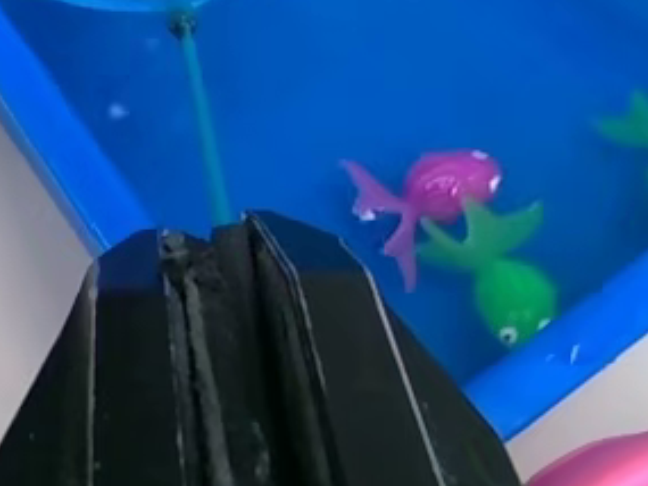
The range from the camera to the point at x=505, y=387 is 149mm.
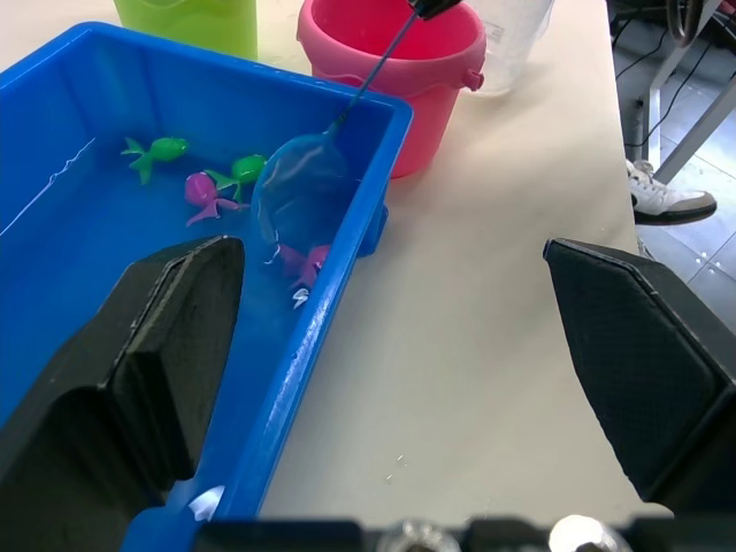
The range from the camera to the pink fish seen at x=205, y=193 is 257mm.
